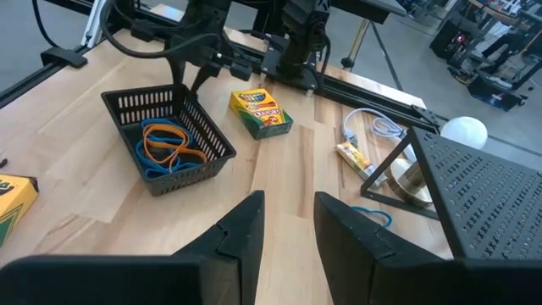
L/R of the yellow Crayola crayon box at column 266, row 119 w.r.t. gripper: Left.
the yellow Crayola crayon box at column 266, row 119 along-axis offset from the gripper tips: 35 cm.
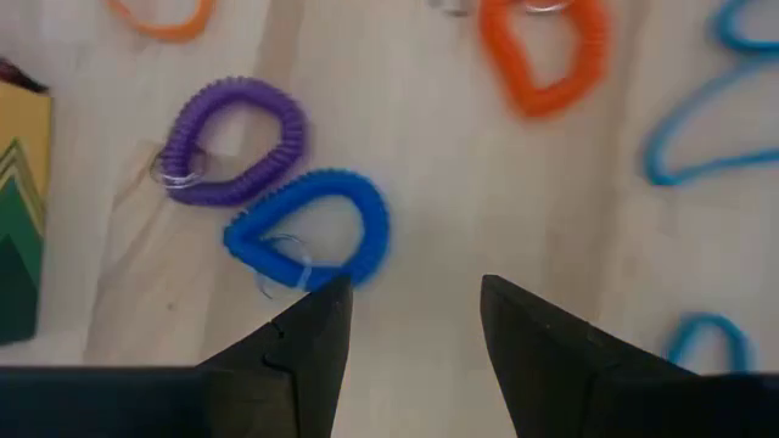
L/R of the orange coil at column 539, row 102 w.r.t. gripper: Right.
the orange coil at column 539, row 102 along-axis offset from the gripper tips: 5 cm.
